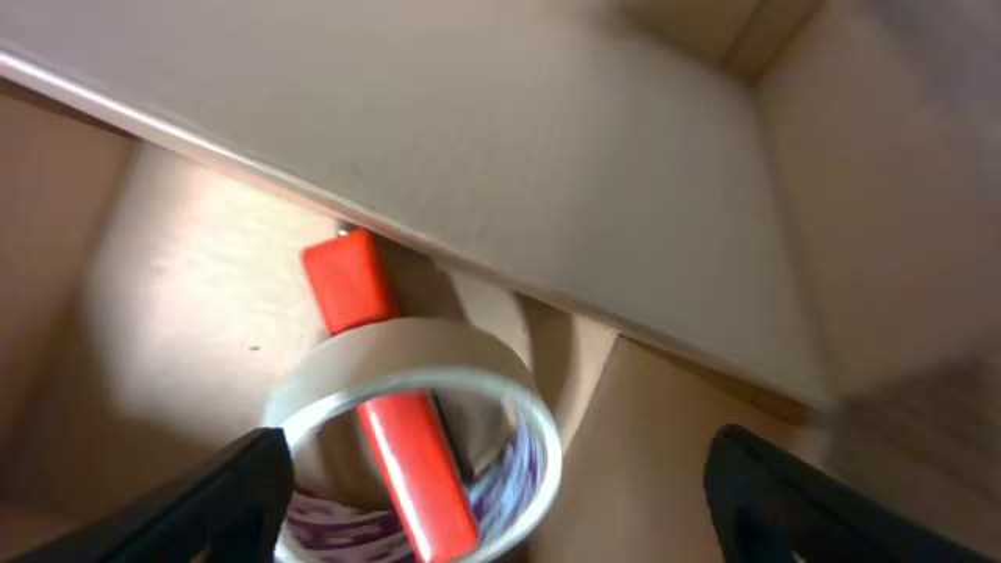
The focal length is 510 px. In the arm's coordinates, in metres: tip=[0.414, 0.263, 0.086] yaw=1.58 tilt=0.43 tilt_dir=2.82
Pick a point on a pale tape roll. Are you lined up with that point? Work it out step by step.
Pale tape roll: at (401, 354)
Spot straight below the gripper: (472, 405)
Error right in the image ≈ -0.019 m
Error up in the image ≈ 0.013 m
Image right, in the arm's axes = (cos(yaw), sin(yaw)) = (cos(1.58), sin(1.58)) = (-0.009, 1.000)
Image up, in the arm's axes = (-sin(yaw), cos(yaw)) = (-1.000, -0.009)
Move = error right * image right + error up * image up = -0.019 * (-0.009, 1.000) + 0.013 * (-1.000, -0.009) = (-0.013, -0.019) m
Goal = tip + move = (0.414, 0.263) + (-0.013, -0.019) = (0.401, 0.244) m
Length of the move = sqrt((-0.013)^2 + (-0.019)^2) = 0.023 m
Lined up (within 0.02 m)? 0.023 >= 0.02, so no
